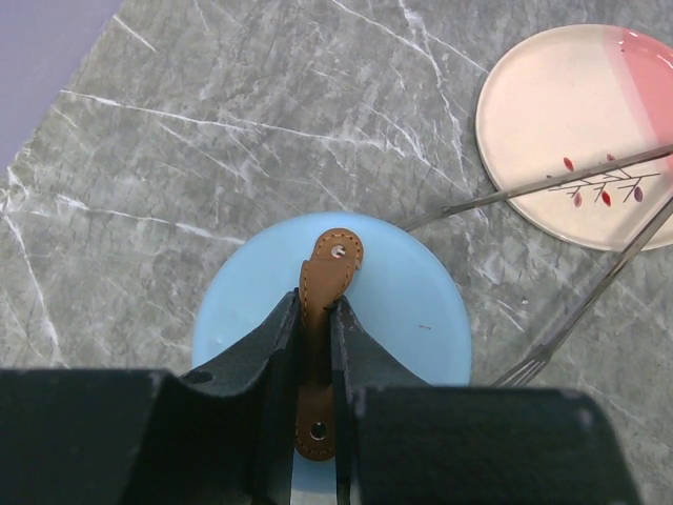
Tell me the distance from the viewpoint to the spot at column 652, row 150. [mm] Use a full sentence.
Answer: From the viewpoint of this photo, the spot at column 652, row 150 is 338 mm away.
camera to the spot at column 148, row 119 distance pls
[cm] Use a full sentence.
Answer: From the viewpoint of this photo, the spot at column 148, row 119 is 36.8 cm away.
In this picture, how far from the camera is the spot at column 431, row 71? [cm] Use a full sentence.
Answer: The spot at column 431, row 71 lies at roughly 37.4 cm from the camera.
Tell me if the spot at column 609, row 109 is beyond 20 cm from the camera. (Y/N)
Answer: Y.
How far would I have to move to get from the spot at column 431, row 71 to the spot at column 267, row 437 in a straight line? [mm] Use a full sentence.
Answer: The actual distance between the spot at column 431, row 71 and the spot at column 267, row 437 is close to 375 mm.
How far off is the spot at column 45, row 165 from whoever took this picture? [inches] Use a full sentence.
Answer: The spot at column 45, row 165 appears at a camera distance of 14.1 in.
